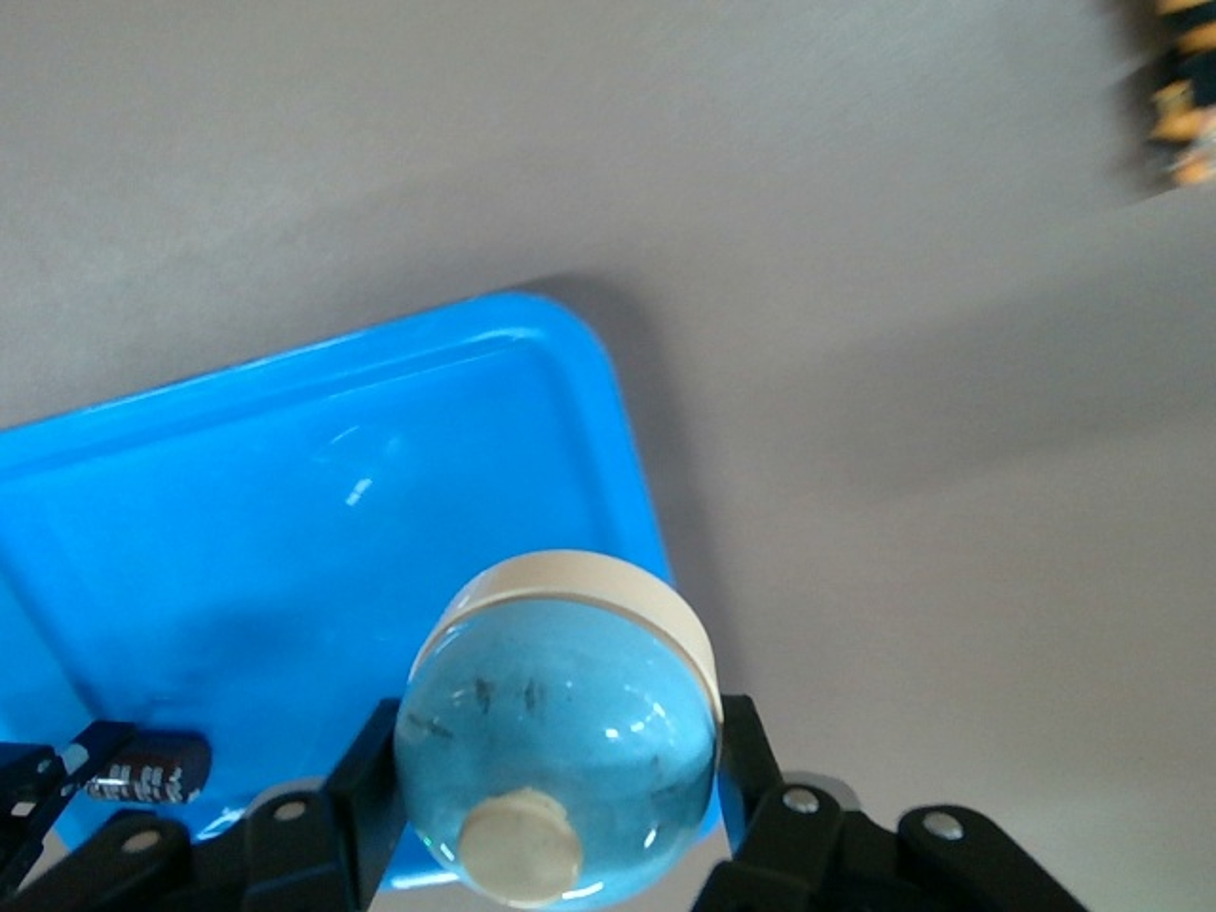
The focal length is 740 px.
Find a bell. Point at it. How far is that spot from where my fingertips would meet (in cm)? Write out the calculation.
Where the fingertips would meet: pixel (563, 726), depth ≈ 16.4 cm
Bell: pixel (563, 732), depth ≈ 12.0 cm
Ahead = object depth − fingertip depth = 12.0 − 16.4 = -4.4 cm
Right of the fingertips ≈ 0.3 cm
Down from the fingertips ≈ -1.5 cm
Straight-line distance = √(ahead² + right² + down²) = √((-4.4)² + 0.3² + (-1.5)²) = 4.7 cm
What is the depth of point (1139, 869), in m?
0.36
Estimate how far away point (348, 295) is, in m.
0.28
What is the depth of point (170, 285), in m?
0.29
